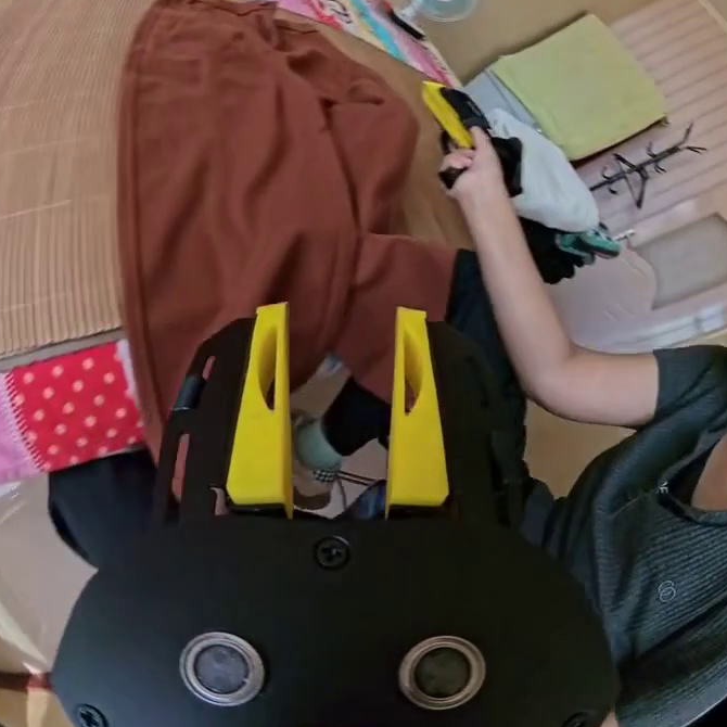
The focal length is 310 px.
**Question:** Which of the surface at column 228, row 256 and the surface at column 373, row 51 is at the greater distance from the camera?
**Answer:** Comparing the surface at column 228, row 256 with the surface at column 373, row 51, the object at greater depth is the surface at column 373, row 51.

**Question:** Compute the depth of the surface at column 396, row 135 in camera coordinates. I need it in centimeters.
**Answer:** The camera is separated from the surface at column 396, row 135 by 37.8 centimetres.

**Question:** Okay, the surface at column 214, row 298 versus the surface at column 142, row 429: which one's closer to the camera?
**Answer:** Of the surface at column 142, row 429 and the surface at column 214, row 298, the one nearer the lens is the surface at column 142, row 429.

